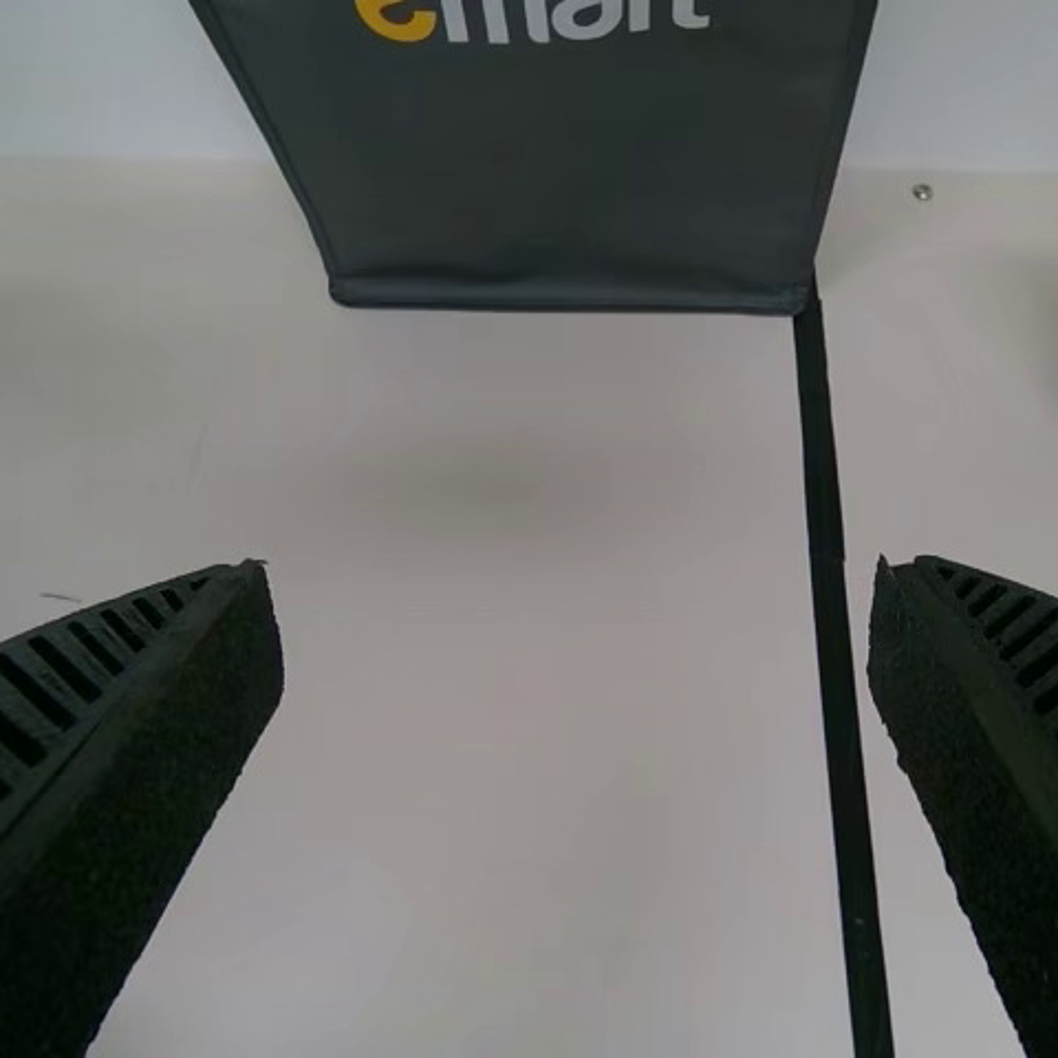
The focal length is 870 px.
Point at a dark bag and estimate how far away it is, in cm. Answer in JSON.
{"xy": [481, 153], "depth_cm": 43.6}
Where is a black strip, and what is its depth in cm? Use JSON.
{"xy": [814, 380], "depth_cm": 51.9}
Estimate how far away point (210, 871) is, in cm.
39.8
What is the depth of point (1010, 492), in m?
0.489
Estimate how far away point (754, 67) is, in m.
0.390
